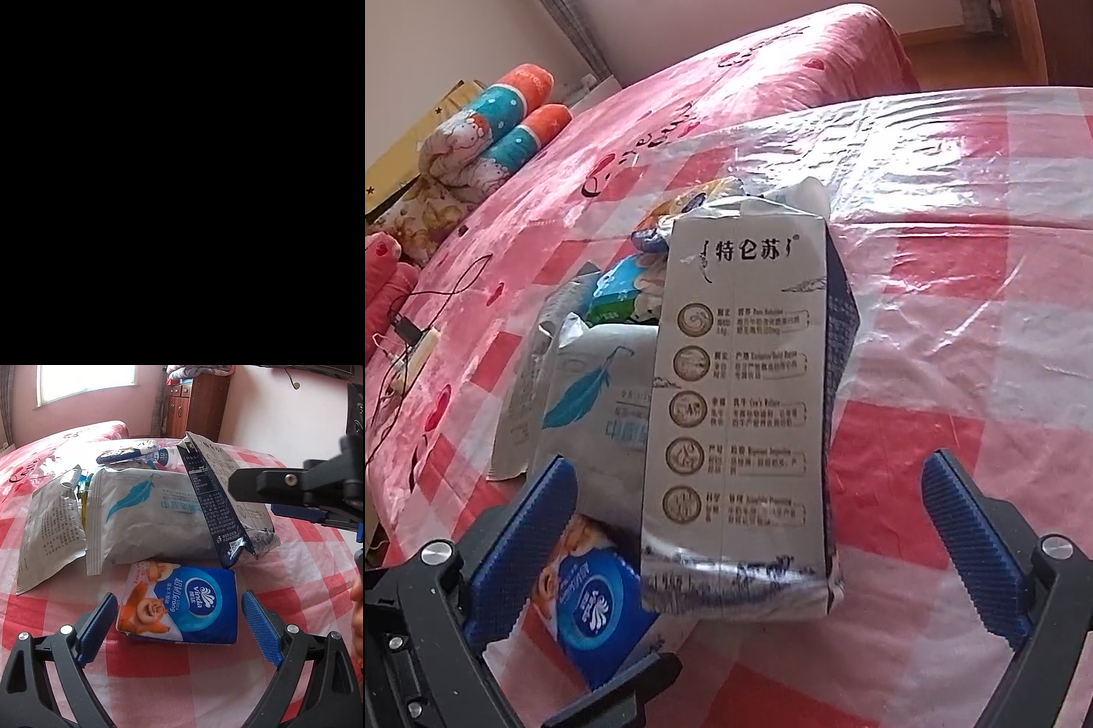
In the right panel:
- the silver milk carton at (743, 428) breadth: 2.1 inches
